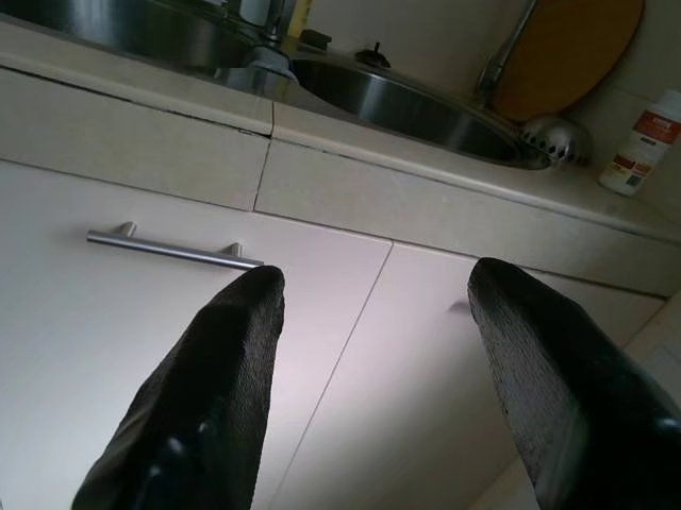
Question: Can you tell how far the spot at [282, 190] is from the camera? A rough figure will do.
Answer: 40 cm.

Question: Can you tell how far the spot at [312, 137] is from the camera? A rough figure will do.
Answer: 37 cm.

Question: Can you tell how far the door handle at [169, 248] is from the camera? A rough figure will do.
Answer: 39 cm.

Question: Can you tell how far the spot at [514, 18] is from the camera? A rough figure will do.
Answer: 89 cm.

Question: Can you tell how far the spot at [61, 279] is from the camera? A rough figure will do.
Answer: 42 cm.

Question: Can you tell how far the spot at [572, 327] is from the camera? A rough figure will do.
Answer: 7 cm.

